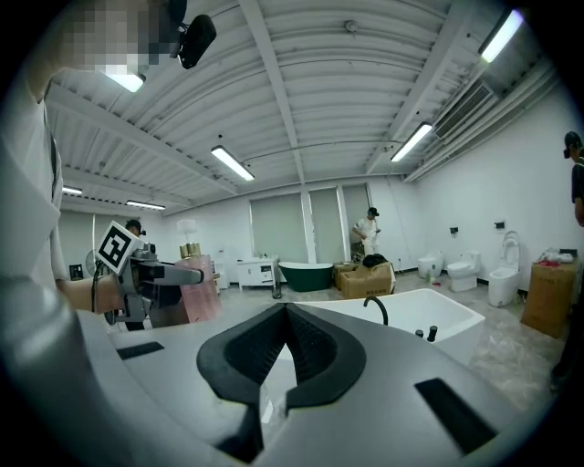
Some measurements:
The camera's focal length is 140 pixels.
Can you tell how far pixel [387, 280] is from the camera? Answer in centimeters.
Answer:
Maybe 187.2cm.
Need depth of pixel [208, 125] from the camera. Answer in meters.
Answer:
Its depth is about 1.408m.
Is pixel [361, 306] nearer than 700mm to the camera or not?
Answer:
No.
